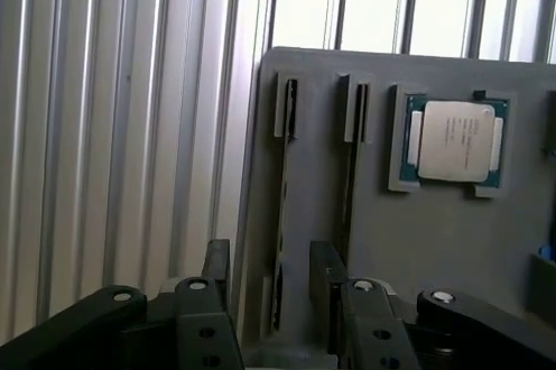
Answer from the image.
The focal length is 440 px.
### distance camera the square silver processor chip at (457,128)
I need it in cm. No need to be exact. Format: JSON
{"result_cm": 23}

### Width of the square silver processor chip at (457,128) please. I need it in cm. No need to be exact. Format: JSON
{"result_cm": 4}

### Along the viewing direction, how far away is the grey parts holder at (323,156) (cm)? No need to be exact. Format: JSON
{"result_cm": 25}

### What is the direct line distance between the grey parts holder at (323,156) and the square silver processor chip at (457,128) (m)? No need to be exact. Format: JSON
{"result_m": 0.07}

